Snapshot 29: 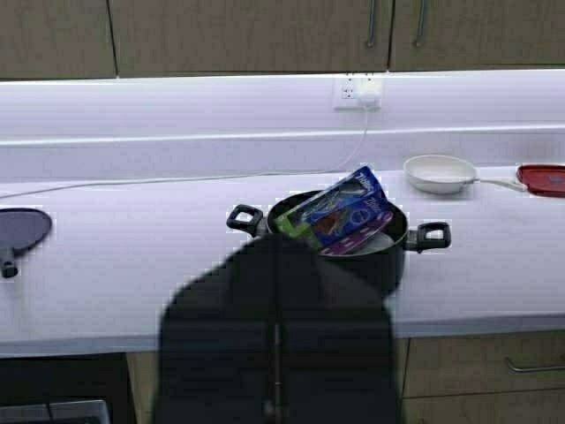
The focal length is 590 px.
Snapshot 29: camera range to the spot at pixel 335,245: 0.94 m
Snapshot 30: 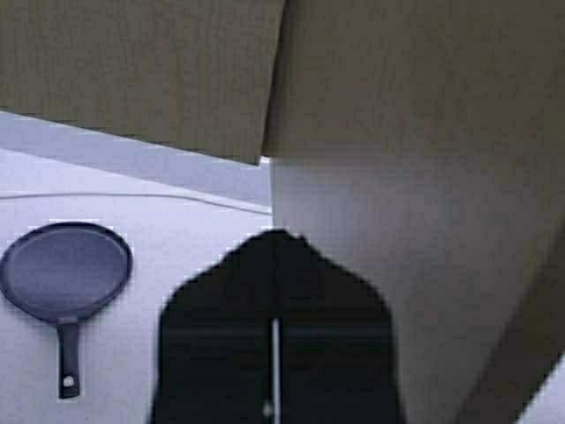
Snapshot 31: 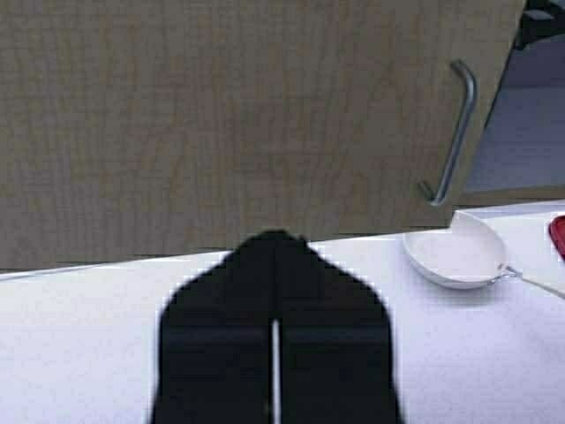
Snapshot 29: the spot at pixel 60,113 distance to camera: 1.21 m
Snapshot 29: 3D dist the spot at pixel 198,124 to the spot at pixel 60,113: 0.28 m
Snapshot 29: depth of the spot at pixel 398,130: 1.28 m
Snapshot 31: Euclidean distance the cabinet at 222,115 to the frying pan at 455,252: 0.64 m
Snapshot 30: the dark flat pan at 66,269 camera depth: 0.88 m
